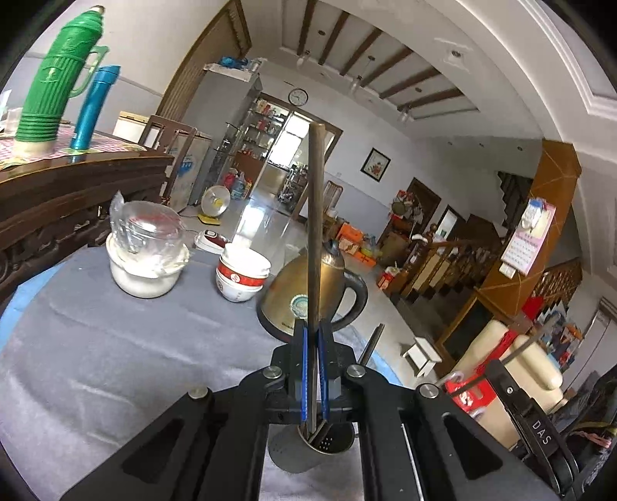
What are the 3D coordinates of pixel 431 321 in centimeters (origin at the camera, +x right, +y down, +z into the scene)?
(144.9, 67.2, 245.0)

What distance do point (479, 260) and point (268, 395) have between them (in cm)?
394.9

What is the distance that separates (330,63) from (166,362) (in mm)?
4054

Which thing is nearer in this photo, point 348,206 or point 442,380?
point 442,380

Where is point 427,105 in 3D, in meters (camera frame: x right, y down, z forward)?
(1.722, -2.290, 2.522)

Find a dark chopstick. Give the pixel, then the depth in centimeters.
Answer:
(315, 231), 10.4 centimeters

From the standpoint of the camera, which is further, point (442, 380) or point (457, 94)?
point (457, 94)

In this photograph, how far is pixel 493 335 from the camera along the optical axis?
129.5 centimetres

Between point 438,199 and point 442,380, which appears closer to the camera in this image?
point 442,380

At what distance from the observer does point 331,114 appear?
3769 millimetres

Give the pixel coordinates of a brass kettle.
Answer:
(301, 293)

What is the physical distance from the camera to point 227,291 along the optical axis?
19.12 inches

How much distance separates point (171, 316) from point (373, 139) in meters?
4.71

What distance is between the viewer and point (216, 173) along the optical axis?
2.87 meters

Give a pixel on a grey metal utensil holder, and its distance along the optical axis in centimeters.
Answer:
(304,451), 20.4 centimeters

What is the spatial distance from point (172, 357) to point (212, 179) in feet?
9.63

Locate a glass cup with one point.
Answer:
(144,254)

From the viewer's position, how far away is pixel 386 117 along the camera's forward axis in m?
3.71

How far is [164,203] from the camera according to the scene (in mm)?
1182

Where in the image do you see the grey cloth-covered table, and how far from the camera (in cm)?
(115,366), 22.9 cm

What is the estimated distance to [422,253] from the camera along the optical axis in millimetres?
2880

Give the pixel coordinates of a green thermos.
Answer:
(58, 76)

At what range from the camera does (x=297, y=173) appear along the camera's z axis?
14.602 ft
